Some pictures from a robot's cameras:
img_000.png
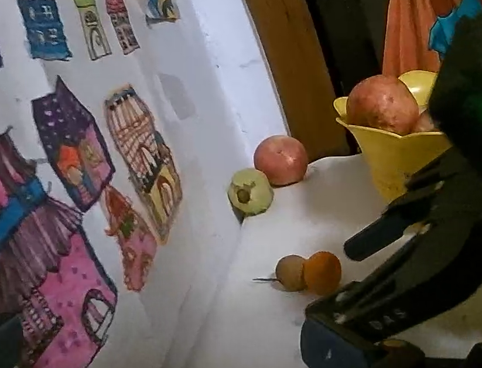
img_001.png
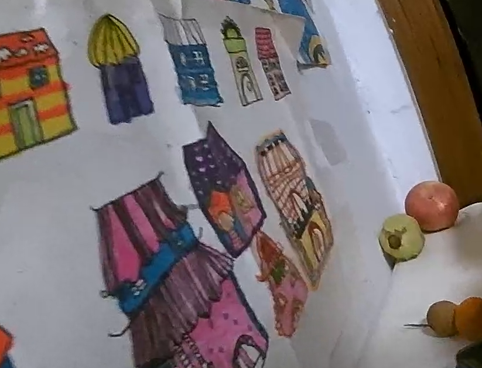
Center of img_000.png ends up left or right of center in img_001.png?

right

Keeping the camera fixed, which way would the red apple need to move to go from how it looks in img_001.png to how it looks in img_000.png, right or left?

left

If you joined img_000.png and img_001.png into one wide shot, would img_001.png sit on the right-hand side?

no

